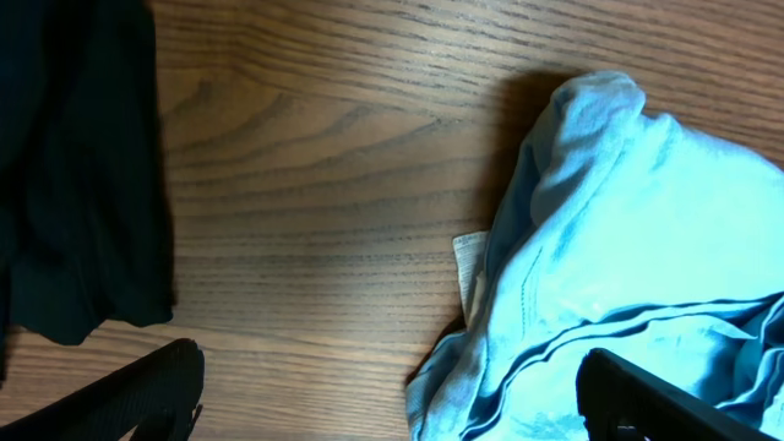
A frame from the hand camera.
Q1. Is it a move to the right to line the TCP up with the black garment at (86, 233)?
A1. No

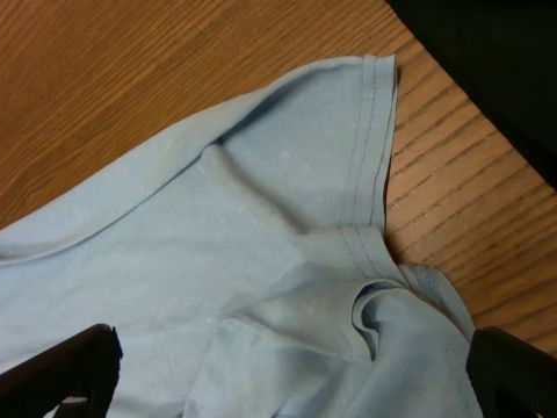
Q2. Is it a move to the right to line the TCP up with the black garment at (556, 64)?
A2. Yes

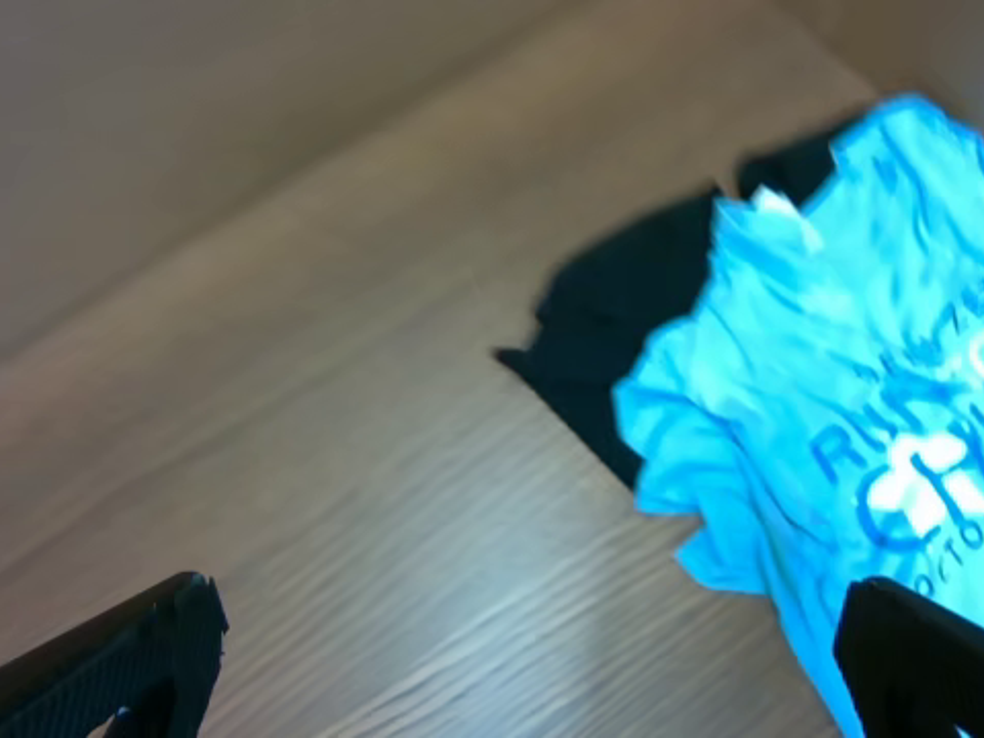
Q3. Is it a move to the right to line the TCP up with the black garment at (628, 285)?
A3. Yes

